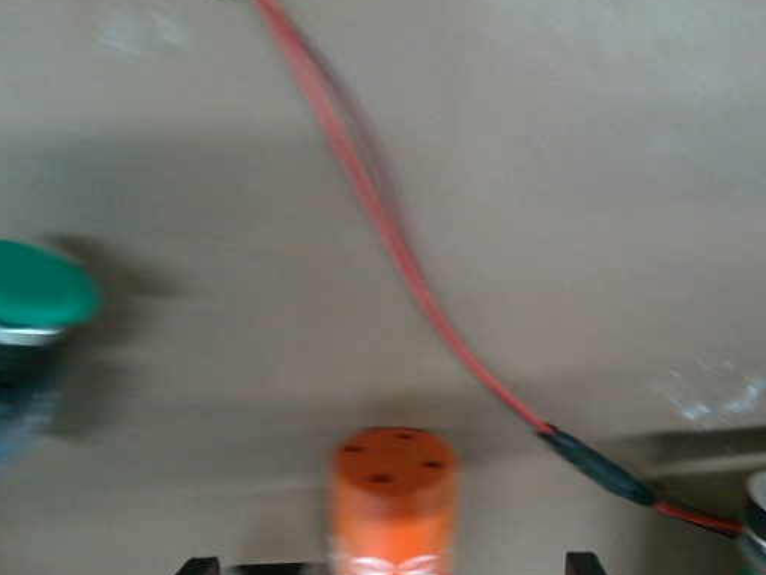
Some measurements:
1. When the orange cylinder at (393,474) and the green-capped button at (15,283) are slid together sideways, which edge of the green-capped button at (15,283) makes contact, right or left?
right
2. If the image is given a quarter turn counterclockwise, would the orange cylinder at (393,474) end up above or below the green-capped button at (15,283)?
above
